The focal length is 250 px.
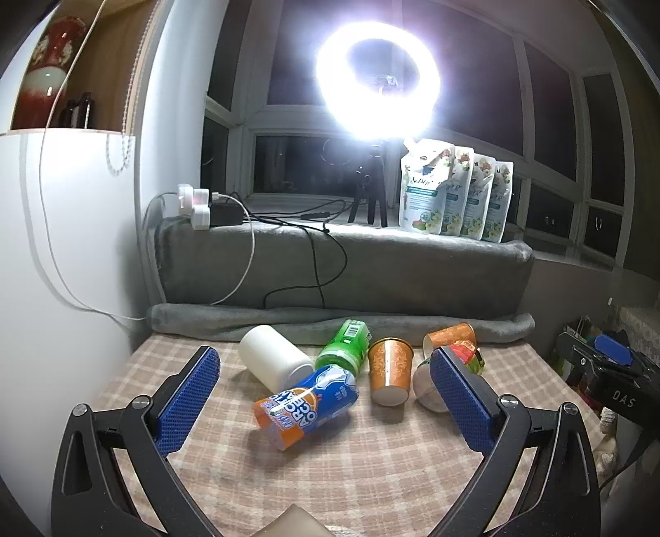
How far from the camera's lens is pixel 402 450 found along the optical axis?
0.243 metres

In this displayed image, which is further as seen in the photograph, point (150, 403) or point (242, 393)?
point (242, 393)

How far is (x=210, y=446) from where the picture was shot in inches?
8.81

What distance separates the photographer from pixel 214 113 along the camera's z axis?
70.1cm

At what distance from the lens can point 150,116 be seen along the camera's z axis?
0.356 meters

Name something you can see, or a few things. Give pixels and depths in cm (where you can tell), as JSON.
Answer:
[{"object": "blue-orange cup", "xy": [307, 403], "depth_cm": 25.2}, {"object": "green cup", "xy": [345, 346], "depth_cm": 35.1}, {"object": "orange patterned cup", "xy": [389, 370], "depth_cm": 31.4}, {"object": "checked cloth table", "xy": [330, 467], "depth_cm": 22.3}, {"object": "white cabinet", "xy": [62, 248]}, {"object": "white cup", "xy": [274, 357], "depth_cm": 31.1}]

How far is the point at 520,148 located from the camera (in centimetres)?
103.4

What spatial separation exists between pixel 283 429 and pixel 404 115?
1.886 ft

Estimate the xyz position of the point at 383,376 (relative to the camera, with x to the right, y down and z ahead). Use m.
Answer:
(0.076, 0.133, 0.308)

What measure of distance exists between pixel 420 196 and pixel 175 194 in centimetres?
58.7

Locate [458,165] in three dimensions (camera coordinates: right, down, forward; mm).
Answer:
(315, -262, 505)

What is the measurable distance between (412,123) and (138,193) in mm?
580

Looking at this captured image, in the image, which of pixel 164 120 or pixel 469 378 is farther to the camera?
pixel 164 120

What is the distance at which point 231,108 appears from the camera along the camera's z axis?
90.5 cm

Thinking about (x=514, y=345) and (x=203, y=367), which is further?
(x=514, y=345)

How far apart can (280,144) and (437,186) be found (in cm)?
84.2

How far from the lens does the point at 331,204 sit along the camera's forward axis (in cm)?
115.6

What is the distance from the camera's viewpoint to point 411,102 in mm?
435
